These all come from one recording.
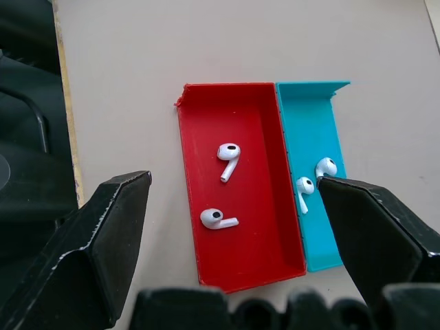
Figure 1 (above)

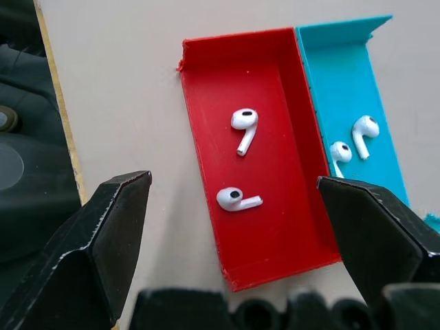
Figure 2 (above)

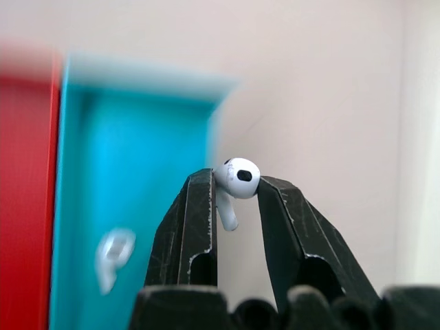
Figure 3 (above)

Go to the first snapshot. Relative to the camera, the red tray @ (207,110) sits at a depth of 22.0 cm.
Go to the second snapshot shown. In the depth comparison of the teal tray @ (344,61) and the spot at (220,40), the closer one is the spot at (220,40).
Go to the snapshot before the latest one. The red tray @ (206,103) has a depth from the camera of 18.3 cm.
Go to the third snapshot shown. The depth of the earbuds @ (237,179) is 9.5 cm.
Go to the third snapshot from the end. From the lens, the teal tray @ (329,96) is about 24.8 cm away.
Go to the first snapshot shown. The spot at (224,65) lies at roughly 23.6 cm from the camera.
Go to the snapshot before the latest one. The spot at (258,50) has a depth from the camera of 17.6 cm.
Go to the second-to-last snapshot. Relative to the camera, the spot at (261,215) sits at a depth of 17.8 cm.
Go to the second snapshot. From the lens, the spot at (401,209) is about 6.8 cm away.
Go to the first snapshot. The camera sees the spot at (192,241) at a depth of 20.3 cm.
